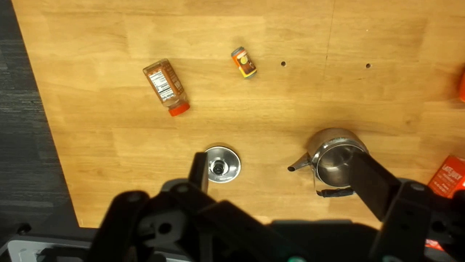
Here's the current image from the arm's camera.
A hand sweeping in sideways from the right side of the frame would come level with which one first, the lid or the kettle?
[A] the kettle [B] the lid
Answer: A
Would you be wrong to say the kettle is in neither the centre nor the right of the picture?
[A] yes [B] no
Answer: A
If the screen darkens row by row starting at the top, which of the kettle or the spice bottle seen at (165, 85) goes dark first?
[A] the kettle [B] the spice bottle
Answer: B
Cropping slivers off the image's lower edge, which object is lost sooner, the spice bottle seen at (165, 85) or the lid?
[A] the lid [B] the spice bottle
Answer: A
